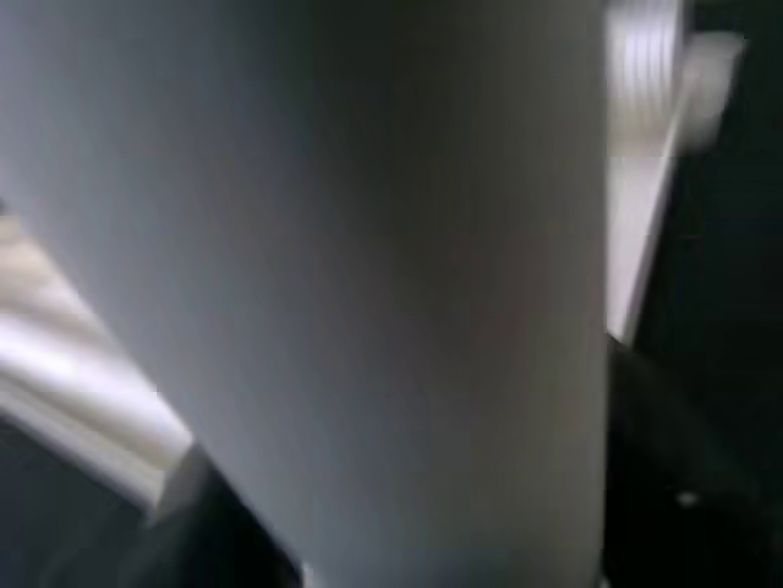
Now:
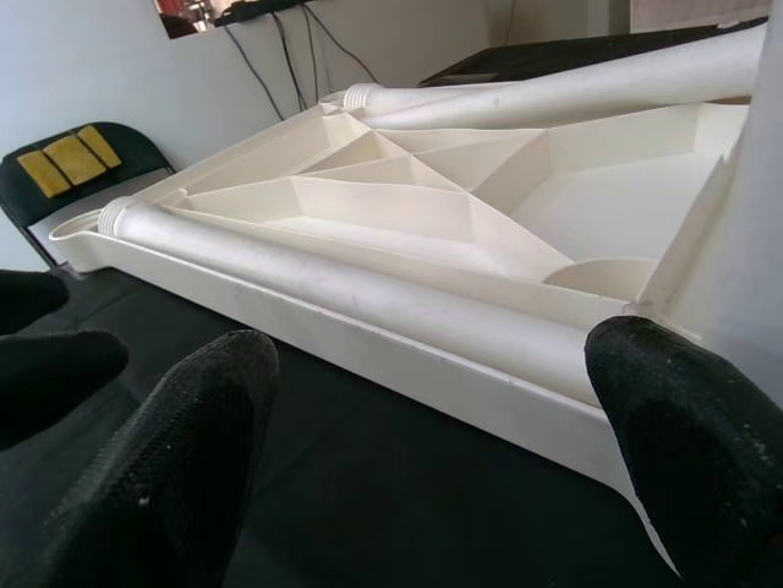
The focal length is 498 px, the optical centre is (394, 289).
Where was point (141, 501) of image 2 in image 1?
on the gripper
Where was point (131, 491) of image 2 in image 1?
on the gripper
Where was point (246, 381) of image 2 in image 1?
on the gripper
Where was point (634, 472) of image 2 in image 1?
on the gripper
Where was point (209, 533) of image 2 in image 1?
on the gripper
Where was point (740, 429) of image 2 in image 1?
on the gripper
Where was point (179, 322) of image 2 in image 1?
out of view
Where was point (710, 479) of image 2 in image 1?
on the gripper
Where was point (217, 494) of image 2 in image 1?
on the gripper
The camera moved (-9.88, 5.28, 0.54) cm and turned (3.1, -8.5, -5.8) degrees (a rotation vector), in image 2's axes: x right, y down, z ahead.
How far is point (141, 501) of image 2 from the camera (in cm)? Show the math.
In image 1: it moves with the camera, so can't triangulate
Depth ~ 5.8 cm
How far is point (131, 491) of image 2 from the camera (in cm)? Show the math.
In image 1: it moves with the camera, so can't triangulate
Depth ~ 5.8 cm
